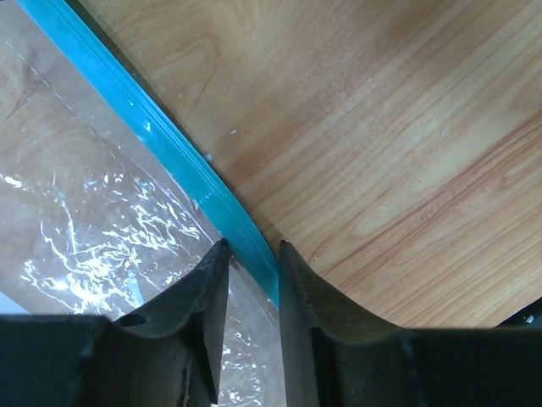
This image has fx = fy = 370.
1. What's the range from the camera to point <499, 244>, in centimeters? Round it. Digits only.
15
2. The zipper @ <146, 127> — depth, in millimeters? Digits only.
133
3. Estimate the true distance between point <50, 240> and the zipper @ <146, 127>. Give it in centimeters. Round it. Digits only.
7
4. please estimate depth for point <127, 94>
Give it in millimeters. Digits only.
130
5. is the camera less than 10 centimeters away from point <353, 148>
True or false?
false
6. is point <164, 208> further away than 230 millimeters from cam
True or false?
false
